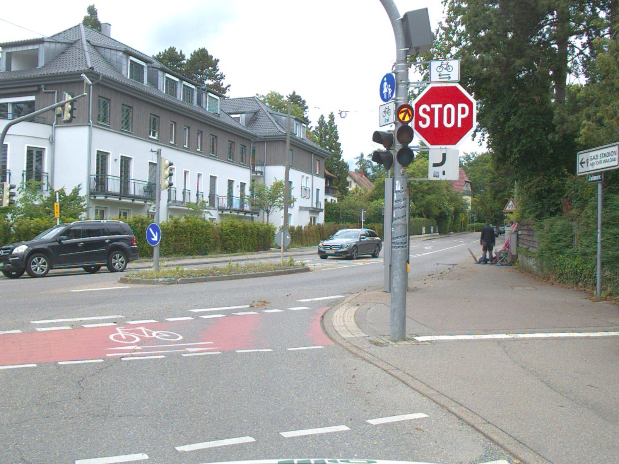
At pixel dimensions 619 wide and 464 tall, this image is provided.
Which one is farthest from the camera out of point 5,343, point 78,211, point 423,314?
point 78,211

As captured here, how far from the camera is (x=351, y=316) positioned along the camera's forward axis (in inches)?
446

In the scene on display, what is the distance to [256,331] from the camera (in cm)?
949

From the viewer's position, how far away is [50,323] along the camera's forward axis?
9.74m

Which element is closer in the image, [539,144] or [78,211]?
[539,144]

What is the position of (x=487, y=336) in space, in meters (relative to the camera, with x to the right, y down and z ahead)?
(2.60, 1.46, 9.23)

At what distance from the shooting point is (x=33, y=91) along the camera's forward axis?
1423 inches

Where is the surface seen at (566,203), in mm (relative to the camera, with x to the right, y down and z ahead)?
(7118, -756, 17467)

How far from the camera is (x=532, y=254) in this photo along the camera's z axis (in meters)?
21.2

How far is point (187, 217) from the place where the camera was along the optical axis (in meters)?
38.0

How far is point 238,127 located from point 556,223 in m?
35.7

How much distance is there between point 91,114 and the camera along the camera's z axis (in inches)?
1375

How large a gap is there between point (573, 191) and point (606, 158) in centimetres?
285

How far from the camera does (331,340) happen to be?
911 centimetres

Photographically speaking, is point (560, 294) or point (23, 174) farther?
point (23, 174)

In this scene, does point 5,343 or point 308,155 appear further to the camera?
point 308,155

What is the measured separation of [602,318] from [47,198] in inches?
1250

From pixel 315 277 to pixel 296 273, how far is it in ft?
4.97

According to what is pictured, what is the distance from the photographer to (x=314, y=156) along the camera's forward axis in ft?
219

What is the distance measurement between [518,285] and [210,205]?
1329 inches

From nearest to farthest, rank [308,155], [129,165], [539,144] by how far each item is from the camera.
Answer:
[539,144] → [129,165] → [308,155]

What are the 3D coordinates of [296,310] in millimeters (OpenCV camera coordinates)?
(-255, 1437, 12027)

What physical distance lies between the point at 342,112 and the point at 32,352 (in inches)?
1306
